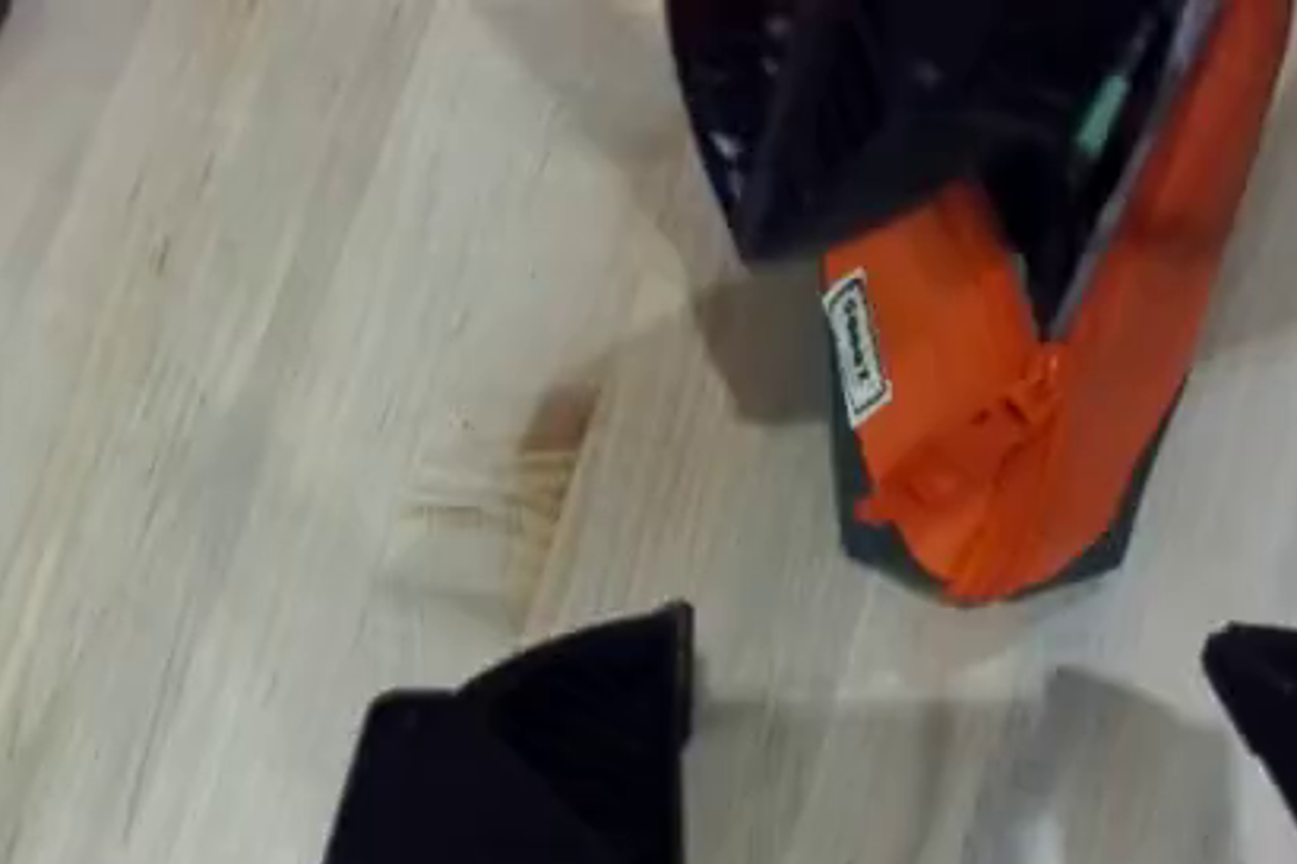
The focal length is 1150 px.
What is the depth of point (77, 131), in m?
0.371
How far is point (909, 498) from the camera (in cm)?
29.2
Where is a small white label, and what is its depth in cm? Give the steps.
Pixel: (868, 390)
Endpoints: (843, 280), (872, 416)
Apparent size = sqrt((872 - 843)^2 + (416 - 280)^2) = 139 px
Real size ≈ 3.7 cm
Depth = focal length * real size / apparent size = 1150 * 3.7 / 139 = 30.6 cm
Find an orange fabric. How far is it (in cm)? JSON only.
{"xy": [1013, 428], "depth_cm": 25.3}
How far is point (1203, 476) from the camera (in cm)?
33.1
